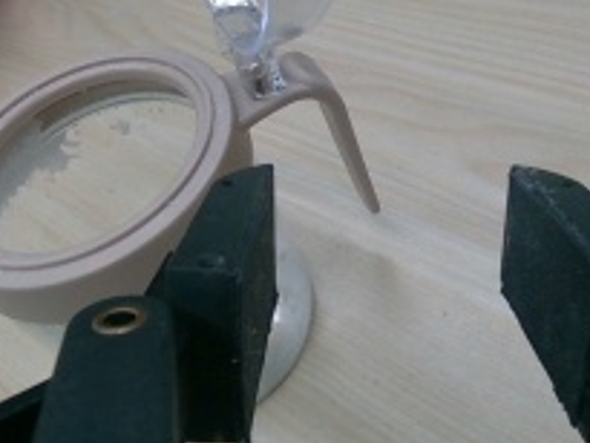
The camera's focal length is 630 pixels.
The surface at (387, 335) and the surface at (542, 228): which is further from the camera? The surface at (387, 335)
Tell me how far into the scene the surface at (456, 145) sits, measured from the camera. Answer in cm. 24.8 centimeters
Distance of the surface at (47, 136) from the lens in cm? 18.5 centimeters
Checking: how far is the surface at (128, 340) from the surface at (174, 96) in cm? 11.6 centimeters
